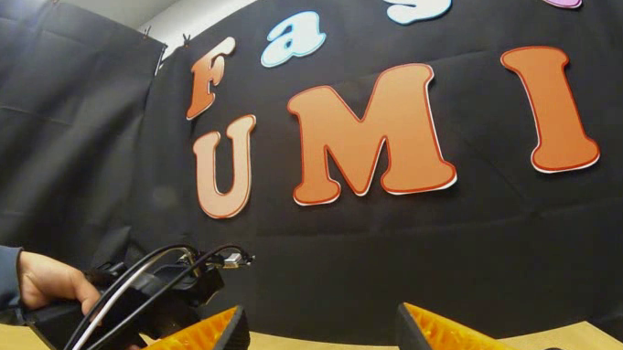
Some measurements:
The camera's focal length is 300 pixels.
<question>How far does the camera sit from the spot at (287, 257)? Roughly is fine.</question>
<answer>673 mm from the camera.</answer>
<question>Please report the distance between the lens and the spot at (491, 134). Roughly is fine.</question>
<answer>Close to 468 mm.</answer>
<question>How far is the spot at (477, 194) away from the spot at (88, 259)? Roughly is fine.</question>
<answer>roughly 1196 mm</answer>
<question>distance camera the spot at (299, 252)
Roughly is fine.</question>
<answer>658 mm.</answer>
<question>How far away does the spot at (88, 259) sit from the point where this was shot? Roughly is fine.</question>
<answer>Looks like 787 mm.</answer>
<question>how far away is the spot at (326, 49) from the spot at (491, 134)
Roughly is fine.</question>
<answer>Close to 480 mm.</answer>
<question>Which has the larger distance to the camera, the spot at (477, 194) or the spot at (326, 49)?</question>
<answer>The spot at (326, 49) is deeper.</answer>
